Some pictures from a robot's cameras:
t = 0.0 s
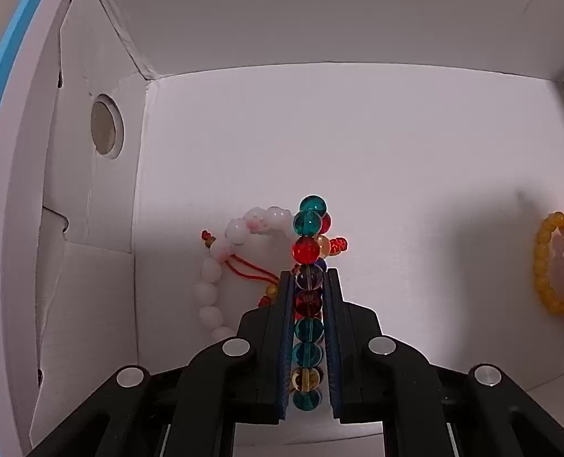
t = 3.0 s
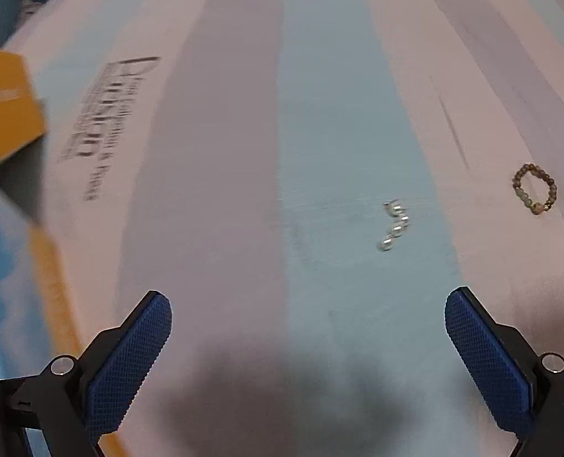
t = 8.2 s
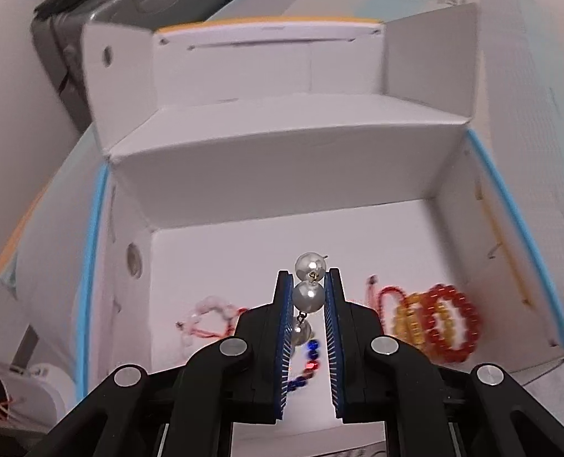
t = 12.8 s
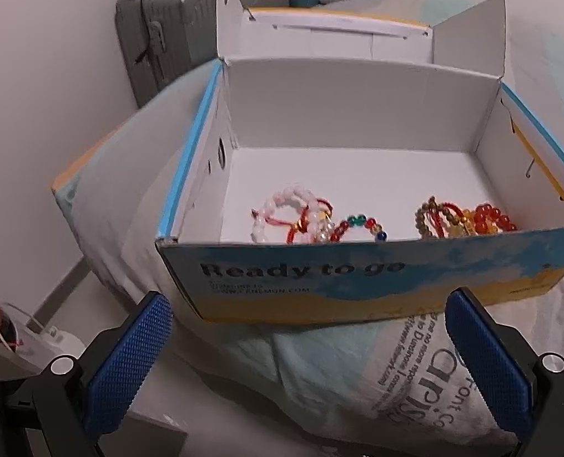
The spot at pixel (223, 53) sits 13.6in from the camera.
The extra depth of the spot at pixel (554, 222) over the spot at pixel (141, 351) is 6.5in.
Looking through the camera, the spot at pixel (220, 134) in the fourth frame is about 13.5in away.
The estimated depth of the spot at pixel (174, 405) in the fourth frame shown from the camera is 28.4in.
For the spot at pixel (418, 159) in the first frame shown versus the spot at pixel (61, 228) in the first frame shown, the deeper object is the spot at pixel (418, 159) in the first frame shown.
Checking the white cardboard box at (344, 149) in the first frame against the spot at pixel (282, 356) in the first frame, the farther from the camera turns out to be the white cardboard box at (344, 149) in the first frame.
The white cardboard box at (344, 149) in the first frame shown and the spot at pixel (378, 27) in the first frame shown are 3.0in apart.
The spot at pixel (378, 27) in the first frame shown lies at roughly 6.5in from the camera.
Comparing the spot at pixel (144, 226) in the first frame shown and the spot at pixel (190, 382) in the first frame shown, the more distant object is the spot at pixel (144, 226) in the first frame shown.
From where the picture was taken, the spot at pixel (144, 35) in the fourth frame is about 25.6in away.
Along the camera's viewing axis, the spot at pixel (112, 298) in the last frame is 35.5in out.
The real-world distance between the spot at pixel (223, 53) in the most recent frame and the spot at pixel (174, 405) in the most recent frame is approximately 29.7in.
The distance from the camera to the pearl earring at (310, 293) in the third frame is 4.5in.
